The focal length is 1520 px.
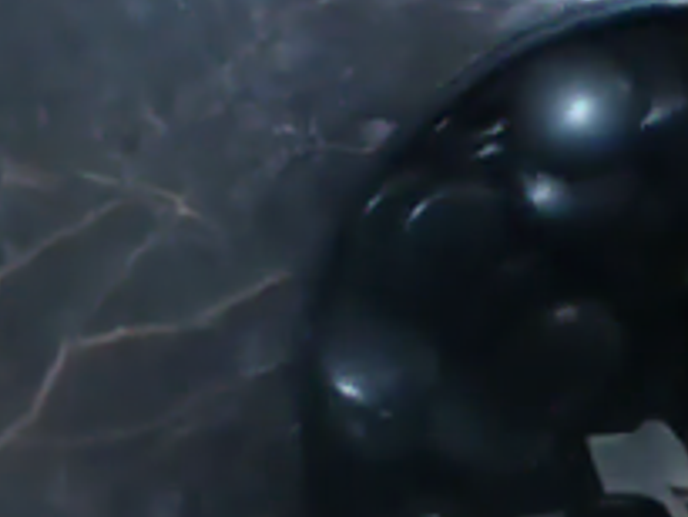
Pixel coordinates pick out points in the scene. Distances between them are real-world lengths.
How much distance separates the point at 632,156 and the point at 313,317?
2.14 inches

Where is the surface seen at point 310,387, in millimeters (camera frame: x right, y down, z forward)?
(-5, 20, 234)

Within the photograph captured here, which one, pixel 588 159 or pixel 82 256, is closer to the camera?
pixel 588 159

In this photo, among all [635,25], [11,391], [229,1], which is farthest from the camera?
[11,391]

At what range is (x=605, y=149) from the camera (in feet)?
0.75

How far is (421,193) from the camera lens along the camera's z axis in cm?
22.9

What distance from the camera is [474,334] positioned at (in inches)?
9.23

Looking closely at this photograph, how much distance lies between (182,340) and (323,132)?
0.05 metres

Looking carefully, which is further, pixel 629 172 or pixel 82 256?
pixel 82 256

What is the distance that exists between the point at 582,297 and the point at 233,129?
0.262ft

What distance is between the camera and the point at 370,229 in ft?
0.75

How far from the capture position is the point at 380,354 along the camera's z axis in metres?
0.23

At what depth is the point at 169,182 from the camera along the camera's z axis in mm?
285

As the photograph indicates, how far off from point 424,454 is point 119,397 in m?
0.08

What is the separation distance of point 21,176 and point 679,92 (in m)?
0.13

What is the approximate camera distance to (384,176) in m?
0.23

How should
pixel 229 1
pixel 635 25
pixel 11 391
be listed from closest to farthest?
pixel 635 25 < pixel 229 1 < pixel 11 391

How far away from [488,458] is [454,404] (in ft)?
0.03

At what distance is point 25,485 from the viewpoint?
302mm

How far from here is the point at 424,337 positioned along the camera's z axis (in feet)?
0.77

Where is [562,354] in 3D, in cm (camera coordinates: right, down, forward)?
(3.4, 1.5, 23.6)

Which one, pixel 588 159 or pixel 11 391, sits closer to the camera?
pixel 588 159

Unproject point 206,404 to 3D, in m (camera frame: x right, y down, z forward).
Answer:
(-0.026, 0.027, 0.293)
